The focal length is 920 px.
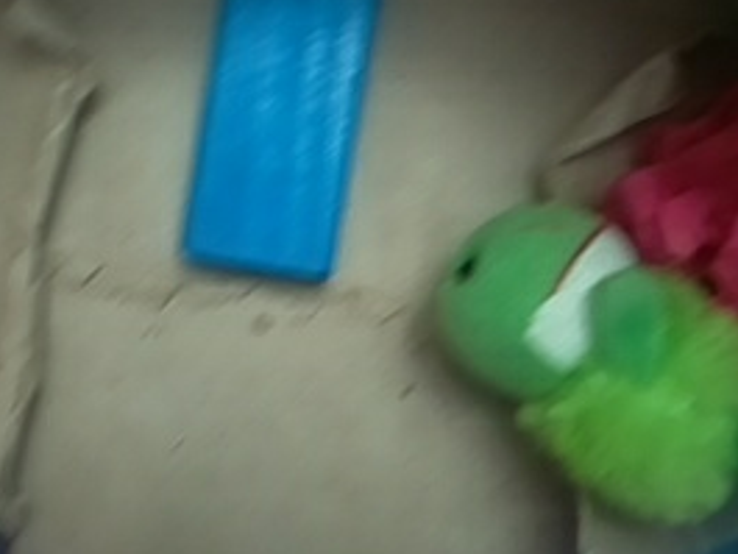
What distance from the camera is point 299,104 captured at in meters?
0.179

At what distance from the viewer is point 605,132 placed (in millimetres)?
177

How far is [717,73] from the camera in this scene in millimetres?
177

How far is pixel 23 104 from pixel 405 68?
0.079 metres

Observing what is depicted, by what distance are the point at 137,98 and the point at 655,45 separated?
4.23 inches

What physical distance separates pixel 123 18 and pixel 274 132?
0.042 metres

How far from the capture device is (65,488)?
0.180 metres

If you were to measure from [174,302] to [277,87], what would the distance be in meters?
0.049

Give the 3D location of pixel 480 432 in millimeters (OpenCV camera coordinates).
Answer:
(23, 33, 194)

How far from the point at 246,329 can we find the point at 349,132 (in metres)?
0.046

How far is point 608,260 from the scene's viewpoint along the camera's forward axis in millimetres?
153

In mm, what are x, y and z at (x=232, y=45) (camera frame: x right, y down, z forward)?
(-26, -45, 178)

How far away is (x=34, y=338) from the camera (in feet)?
0.596

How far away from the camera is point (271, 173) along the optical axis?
17.7 centimetres

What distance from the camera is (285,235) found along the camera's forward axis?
177 mm

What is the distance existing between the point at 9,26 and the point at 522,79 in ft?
0.350

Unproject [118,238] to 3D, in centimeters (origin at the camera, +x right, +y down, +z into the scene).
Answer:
(-5.2, -0.8, 18.7)

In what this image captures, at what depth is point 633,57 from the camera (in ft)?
0.637
